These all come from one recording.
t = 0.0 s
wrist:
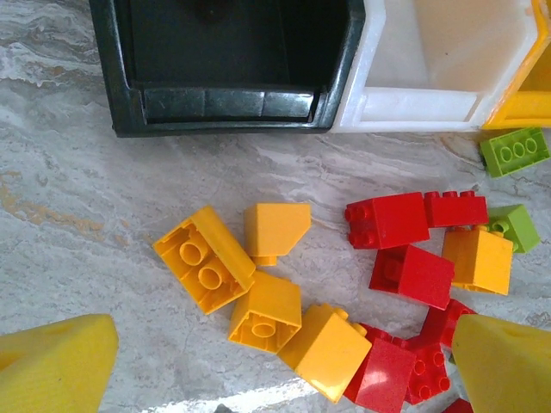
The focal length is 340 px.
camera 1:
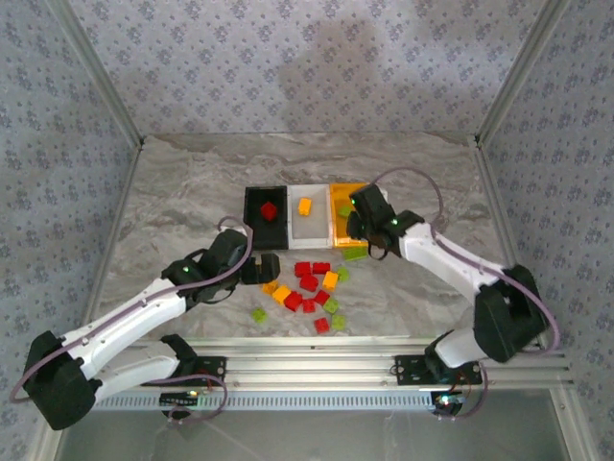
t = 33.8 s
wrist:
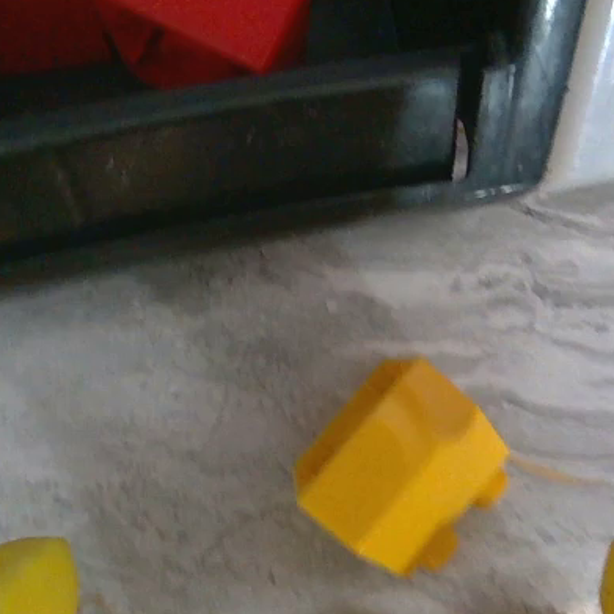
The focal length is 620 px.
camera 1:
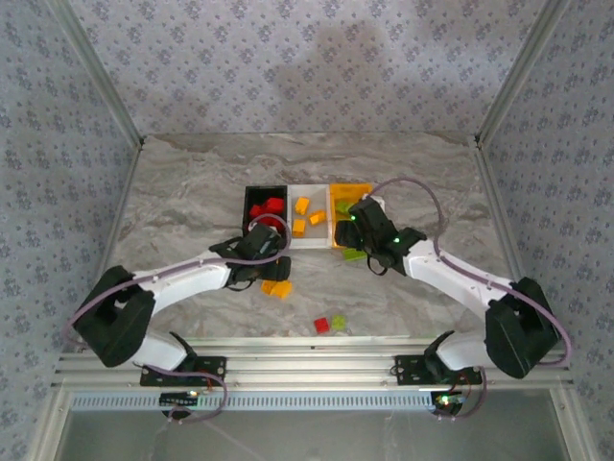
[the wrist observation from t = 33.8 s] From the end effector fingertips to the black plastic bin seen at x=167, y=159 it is 6.6 cm.
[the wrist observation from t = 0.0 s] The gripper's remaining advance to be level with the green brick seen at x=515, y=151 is 21.2 cm.
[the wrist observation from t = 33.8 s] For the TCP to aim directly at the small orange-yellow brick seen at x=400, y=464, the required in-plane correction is 1.0 cm to the right and 1.0 cm up.
